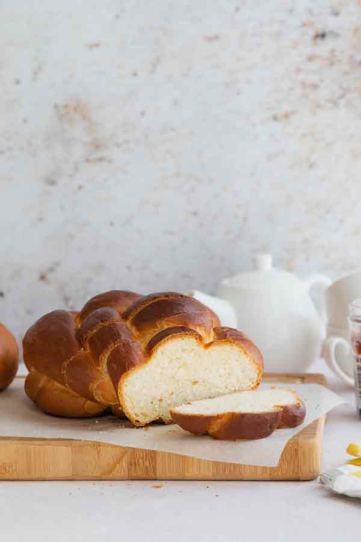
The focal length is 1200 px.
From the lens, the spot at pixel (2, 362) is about 3.9ft away.
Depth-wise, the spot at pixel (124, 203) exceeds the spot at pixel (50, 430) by 1.2ft.
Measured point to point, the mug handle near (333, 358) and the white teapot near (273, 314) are 0.3ft apart.
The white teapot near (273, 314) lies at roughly 4.1ft from the camera.
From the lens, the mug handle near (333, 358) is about 4.0ft away.
